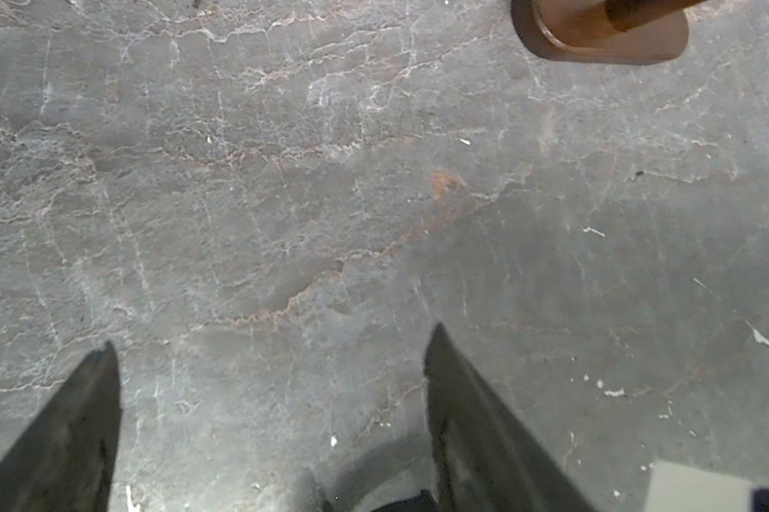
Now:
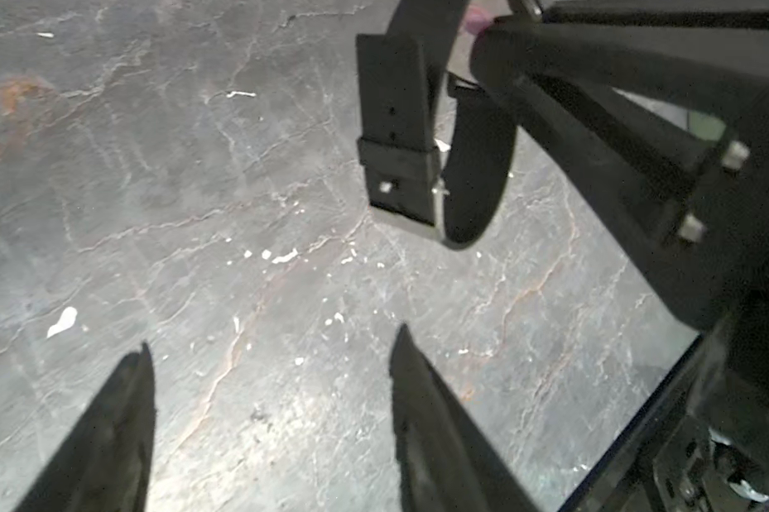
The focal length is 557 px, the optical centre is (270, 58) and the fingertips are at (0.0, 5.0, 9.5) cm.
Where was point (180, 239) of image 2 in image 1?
[537, 344]
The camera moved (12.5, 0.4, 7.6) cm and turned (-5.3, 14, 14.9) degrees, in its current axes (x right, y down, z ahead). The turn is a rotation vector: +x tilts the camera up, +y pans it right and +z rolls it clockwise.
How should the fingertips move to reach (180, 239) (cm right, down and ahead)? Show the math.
In image 1: (537, 344)
Lens distortion: small
Without the rotation = (537, 344) rotated by (5.3, -14, -14.9) degrees = (428, 209)
Parallax in x = 428 − 180 = 248 px
Pixels from centre = 428 − 270 = 158 px
Depth = (focal length × move right − pixels from centre × move ahead) ÷ parallax = (557 × 12.5 − 158 × 7.6) ÷ 248 = (6962.5 − 1200.8) ÷ 248 = 5761.7 ÷ 248 = 23.2 cm
Right of the camera ≈ -3.8 cm
Down from the camera ≈ 7.1 cm
From the fingertips = (right, down, depth) − fingertips = (-3.8, 7.1, 23.2) − (0.0, 5.0, 9.5) = (-3.8, 2.1, 13.7) cm
Between the fingers? no
